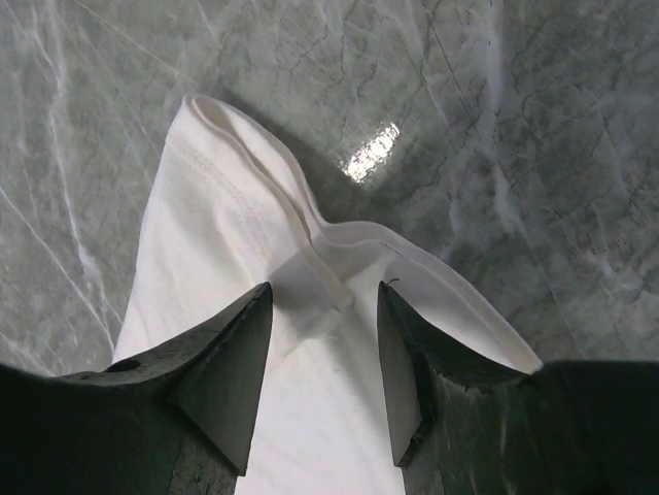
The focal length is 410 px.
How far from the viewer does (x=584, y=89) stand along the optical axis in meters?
0.105

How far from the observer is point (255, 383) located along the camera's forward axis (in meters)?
0.121

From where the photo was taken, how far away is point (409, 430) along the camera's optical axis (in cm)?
8.1

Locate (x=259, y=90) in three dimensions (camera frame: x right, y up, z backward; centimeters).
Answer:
(-2.7, 5.5, -14.2)

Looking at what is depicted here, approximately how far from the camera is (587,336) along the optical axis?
131 millimetres

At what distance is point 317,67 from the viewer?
5.14 inches

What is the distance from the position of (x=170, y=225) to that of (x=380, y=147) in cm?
9.1

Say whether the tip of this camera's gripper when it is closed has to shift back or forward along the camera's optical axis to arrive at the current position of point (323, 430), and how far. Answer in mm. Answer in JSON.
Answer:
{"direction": "forward", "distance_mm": 49}

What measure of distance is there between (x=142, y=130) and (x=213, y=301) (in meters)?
0.079

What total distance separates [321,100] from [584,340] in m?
0.117

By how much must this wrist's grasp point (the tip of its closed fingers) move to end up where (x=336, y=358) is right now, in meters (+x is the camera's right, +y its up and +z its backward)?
(0.005, -0.029, -0.021)

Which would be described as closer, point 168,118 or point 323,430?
point 168,118

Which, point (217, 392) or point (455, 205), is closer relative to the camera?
point (217, 392)

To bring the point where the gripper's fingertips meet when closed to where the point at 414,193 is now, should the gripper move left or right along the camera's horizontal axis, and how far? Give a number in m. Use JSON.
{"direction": "right", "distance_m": 0.031}

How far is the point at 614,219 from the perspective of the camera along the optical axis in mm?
114

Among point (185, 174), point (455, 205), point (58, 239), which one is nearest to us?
point (455, 205)

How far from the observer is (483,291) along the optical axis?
0.139 m

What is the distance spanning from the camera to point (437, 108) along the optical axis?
12.1 cm

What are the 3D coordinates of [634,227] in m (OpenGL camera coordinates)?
(0.084, 0.005, -0.113)

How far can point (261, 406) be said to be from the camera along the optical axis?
0.213m

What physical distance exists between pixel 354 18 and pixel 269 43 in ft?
0.102

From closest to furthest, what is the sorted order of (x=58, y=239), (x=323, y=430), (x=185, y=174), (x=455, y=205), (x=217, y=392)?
1. (x=217, y=392)
2. (x=455, y=205)
3. (x=185, y=174)
4. (x=323, y=430)
5. (x=58, y=239)

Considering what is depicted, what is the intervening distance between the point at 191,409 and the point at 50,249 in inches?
8.60

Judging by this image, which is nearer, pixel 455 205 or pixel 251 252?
pixel 455 205

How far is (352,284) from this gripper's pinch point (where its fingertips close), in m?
0.012

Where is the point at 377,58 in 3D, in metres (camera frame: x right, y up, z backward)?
(0.012, 0.057, -0.122)
